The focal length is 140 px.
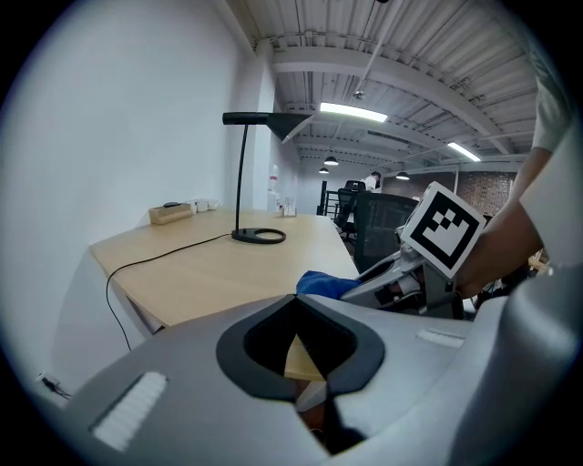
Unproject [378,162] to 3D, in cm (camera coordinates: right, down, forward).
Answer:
(322.8, -249.6, 437.1)

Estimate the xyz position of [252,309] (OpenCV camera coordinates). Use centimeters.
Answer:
(-2.6, 5.4, 8.1)

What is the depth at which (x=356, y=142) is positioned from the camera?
4058 millimetres

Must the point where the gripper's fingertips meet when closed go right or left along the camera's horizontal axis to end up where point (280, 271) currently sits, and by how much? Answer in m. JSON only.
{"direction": "left", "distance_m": 0.038}

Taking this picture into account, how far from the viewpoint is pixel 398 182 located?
427.5 centimetres

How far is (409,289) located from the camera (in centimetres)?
11.3

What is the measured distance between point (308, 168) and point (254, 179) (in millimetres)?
3904

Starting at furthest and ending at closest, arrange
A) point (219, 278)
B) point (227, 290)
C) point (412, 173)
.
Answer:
point (412, 173) → point (219, 278) → point (227, 290)

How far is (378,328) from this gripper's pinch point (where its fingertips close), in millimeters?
66

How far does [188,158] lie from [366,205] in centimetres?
120.9

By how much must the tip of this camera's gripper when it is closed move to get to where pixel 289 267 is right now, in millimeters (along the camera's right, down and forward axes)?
(-17, 47, 239)

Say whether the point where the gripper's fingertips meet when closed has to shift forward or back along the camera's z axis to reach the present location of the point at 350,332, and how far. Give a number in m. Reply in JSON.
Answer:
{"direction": "back", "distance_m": 0.054}

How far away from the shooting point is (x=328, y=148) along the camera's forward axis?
14.405 ft

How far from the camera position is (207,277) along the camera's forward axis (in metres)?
0.271

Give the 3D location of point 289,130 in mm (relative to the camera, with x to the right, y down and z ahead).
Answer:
(-11, -325, 396)

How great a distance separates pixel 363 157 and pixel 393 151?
111.4cm

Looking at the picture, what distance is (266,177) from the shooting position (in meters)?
1.744

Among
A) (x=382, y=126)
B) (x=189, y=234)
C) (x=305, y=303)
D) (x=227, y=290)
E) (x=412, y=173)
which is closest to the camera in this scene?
(x=305, y=303)

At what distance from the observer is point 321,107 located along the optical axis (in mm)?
1850

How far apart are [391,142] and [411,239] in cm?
488.0

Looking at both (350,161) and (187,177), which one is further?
(350,161)

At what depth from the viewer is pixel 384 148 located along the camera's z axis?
12.683 ft

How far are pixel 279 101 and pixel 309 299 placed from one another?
331.1cm

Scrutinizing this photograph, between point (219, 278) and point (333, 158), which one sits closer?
point (219, 278)

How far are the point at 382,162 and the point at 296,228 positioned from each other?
5.549 meters

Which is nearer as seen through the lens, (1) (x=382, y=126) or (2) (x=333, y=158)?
(1) (x=382, y=126)

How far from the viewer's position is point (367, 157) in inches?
172.73
